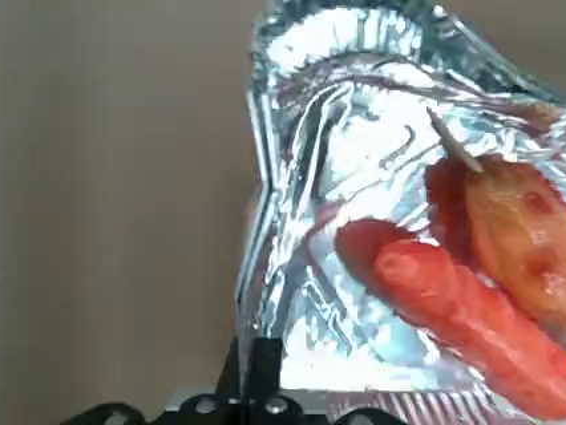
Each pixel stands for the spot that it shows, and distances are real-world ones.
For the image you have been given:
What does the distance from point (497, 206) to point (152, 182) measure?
123 millimetres

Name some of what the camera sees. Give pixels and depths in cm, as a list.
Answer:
- ingredients [478, 286]: 16.1 cm
- aluminum foil pan [351, 47]: 16.5 cm

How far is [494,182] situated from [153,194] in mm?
122

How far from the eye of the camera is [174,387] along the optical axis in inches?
8.53

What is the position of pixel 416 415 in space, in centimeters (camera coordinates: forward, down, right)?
(16.3, 6.4, 4.2)

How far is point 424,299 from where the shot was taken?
0.522 feet

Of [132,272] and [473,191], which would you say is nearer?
[473,191]

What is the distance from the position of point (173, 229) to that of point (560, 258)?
0.443 feet

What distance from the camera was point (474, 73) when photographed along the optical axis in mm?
171

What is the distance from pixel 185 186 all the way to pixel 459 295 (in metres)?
0.105

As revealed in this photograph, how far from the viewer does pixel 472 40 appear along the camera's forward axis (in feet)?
0.554

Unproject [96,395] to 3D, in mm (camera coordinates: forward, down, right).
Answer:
(215, 76, -77)

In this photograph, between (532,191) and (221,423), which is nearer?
(221,423)

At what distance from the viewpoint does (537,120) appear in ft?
0.557

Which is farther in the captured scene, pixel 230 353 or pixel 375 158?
pixel 375 158

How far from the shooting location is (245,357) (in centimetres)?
13.7

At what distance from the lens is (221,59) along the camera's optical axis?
0.186 m

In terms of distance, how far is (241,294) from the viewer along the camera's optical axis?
0.168m
